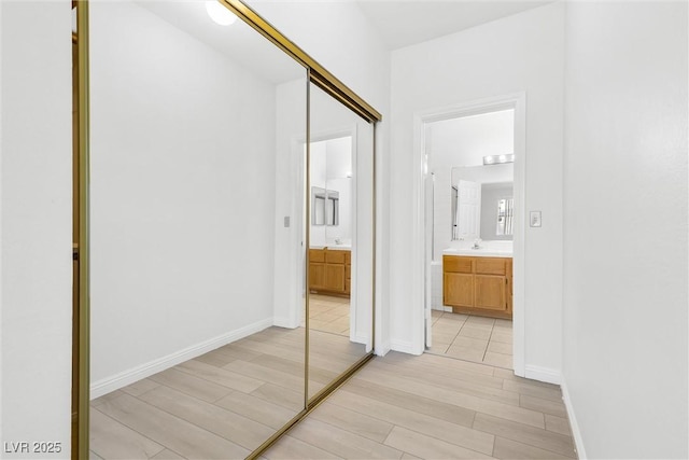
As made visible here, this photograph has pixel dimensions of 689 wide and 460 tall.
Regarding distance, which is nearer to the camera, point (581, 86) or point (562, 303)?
point (581, 86)

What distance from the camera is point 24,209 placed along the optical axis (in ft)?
2.49

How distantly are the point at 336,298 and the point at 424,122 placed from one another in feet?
5.32

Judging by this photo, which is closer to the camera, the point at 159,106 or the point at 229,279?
the point at 159,106

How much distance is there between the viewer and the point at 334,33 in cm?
205

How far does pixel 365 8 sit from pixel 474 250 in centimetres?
279

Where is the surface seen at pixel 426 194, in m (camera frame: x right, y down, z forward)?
(0.72, -0.31, 2.86)

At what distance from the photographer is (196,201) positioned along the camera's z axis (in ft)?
4.29

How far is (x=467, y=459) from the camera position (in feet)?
4.85

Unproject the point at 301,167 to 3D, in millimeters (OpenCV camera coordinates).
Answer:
(-240, -352, 1849)

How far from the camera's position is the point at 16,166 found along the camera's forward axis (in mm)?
747

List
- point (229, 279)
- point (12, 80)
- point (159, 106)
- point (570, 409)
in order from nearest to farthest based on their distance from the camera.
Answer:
point (12, 80) < point (159, 106) < point (229, 279) < point (570, 409)

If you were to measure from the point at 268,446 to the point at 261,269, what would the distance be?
0.83 meters

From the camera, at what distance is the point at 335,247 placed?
2350mm

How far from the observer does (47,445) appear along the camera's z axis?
800mm

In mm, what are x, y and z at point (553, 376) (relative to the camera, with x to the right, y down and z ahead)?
(1432, 1002, 2240)

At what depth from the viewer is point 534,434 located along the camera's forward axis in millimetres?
1669

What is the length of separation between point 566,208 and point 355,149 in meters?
1.45

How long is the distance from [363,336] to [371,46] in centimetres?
228

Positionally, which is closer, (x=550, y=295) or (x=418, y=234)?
(x=550, y=295)

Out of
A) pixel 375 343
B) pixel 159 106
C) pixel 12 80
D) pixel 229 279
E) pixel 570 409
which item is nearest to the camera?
pixel 12 80

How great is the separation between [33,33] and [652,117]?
4.80 feet

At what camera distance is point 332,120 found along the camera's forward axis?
7.13 feet
